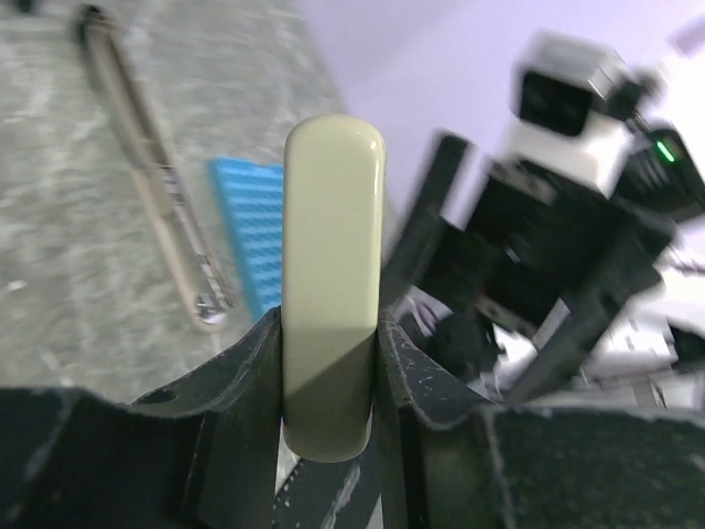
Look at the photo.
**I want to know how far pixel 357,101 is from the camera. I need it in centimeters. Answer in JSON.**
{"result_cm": 78}

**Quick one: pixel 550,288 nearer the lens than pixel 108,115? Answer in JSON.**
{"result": true}

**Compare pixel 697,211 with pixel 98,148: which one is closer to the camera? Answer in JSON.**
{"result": "pixel 697,211"}

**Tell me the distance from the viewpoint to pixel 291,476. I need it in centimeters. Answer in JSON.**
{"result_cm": 40}

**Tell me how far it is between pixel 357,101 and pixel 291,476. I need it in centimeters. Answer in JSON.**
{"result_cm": 62}

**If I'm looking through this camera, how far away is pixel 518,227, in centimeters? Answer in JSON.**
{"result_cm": 24}

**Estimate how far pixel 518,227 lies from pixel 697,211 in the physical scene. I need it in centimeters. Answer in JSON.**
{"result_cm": 12}

